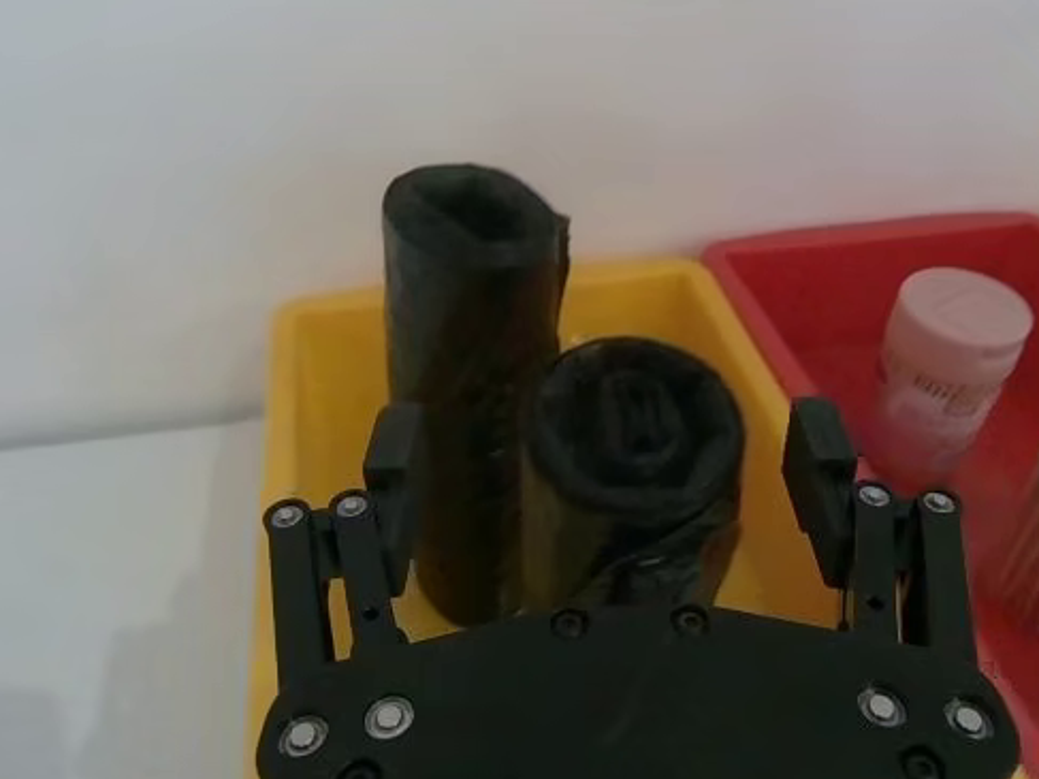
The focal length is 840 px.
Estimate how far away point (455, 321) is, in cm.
22.1
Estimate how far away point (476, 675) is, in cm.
10.9
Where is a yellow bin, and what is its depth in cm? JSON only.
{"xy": [325, 395], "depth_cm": 36.5}
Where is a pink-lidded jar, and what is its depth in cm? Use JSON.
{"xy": [956, 331], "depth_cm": 33.4}
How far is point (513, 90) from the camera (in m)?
0.331
